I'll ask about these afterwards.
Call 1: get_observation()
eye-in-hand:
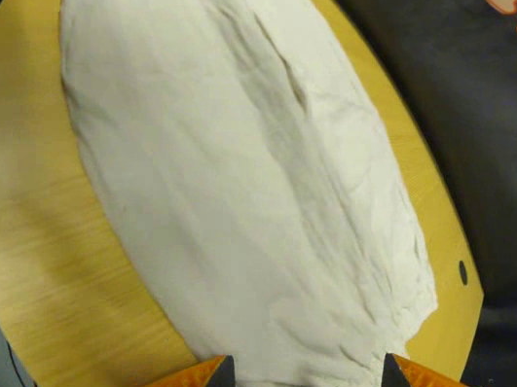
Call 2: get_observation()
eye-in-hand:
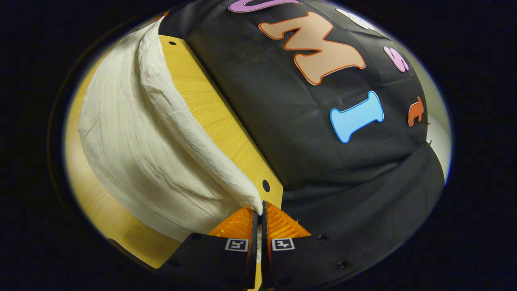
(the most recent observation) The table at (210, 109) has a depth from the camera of 384 millimeters.
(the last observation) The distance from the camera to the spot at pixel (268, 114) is 471 millimeters.
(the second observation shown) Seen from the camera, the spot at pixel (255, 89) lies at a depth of 426 millimeters.
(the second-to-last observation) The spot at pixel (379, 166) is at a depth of 361 millimeters.
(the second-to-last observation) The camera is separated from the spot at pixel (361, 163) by 328 millimeters.
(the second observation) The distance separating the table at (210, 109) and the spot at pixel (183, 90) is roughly 115 millimeters.
